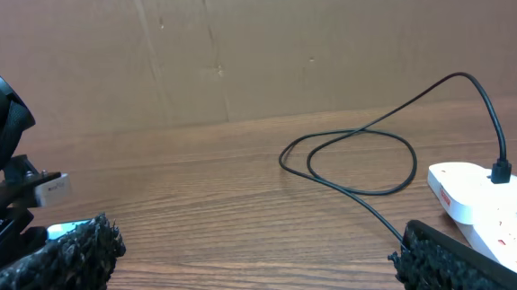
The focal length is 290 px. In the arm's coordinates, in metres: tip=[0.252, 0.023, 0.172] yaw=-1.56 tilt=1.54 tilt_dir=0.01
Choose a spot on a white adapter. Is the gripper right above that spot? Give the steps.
White adapter: pixel (486, 206)
Going straight down, the gripper lands: below the picture
Gap right in the picture ≈ 0.189 m
Gap up in the picture ≈ 0.138 m
Picture right, in the arm's axes = (cos(yaw), sin(yaw)) = (cos(-1.56), sin(-1.56)) = (0.011, -1.000)
Picture up, in the arm's axes = (-sin(yaw), cos(yaw)) = (1.000, 0.011)
Move = gap right · picture right + gap up · picture up = 0.189 · (0.011, -1.000) + 0.138 · (1.000, 0.011) = (0.140, -0.187) m
Goal = tip + move = (0.252, 0.023) + (0.140, -0.187) = (0.392, -0.164) m
Length of the move = √(0.140² + (-0.187)²) = 0.234 m
Lined up (within 0.02 m)? 0.234 ≥ 0.02, so no
